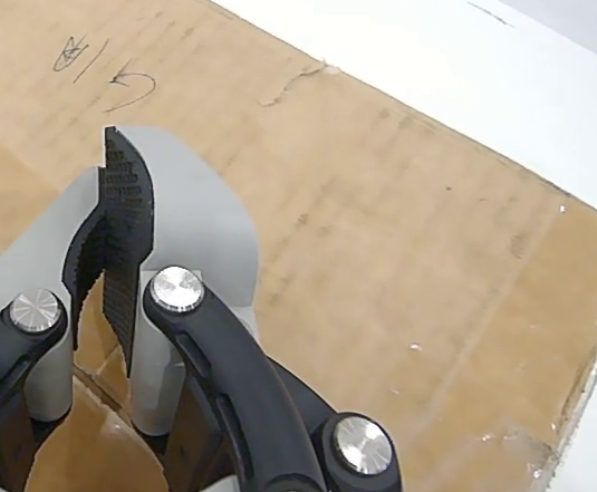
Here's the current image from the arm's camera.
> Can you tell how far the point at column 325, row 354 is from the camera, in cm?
13.9 centimeters or so.
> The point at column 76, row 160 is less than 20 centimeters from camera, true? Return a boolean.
true
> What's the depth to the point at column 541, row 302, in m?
Somewhere near 0.155 meters.
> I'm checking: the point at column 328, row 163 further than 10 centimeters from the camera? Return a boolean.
true
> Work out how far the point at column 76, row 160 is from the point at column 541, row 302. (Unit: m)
Best guess: 0.127 meters.
